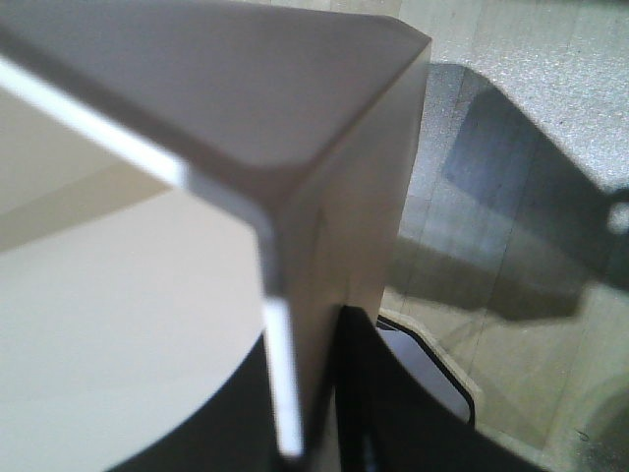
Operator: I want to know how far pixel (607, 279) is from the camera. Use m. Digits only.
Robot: 0.649
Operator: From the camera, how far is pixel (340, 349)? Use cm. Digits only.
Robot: 10.5
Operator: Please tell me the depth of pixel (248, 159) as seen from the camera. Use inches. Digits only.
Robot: 2.8
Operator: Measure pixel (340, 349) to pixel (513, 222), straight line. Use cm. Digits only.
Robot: 63.9
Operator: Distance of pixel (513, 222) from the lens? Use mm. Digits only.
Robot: 684
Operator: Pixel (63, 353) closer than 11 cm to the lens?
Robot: no
